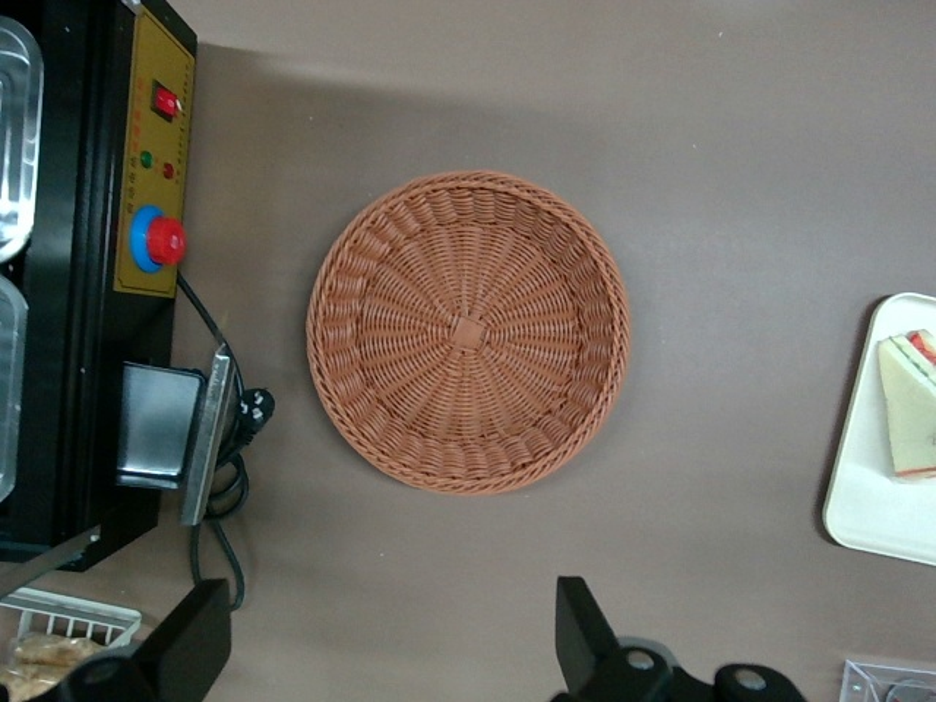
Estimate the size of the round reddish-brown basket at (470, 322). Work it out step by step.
Actual span: about 29.1 cm
Edges: (467, 171), (467, 493)
Span in the image = 493 - 171 = 322 px
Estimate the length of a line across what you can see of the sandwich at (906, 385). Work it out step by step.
Actual span: about 14.5 cm
Edges: (906, 334), (906, 478)
Span in the image = 478 - 334 = 144 px
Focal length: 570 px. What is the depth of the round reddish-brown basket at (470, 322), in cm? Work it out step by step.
Depth = focal length * actual span / span in the image = 570 * 29.1 / 322 = 51.5 cm
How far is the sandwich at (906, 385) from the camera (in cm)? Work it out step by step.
Depth = focal length * actual span / span in the image = 570 * 14.5 / 144 = 57.4 cm
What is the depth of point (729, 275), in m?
0.57
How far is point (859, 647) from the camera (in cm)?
58.6
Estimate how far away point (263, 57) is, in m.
0.55
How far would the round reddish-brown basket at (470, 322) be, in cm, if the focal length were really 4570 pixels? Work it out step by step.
Depth = focal length * actual span / span in the image = 4570 * 29.1 / 322 = 413.0 cm
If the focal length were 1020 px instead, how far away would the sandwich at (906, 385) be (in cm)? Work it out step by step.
Depth = focal length * actual span / span in the image = 1020 * 14.5 / 144 = 102.7 cm
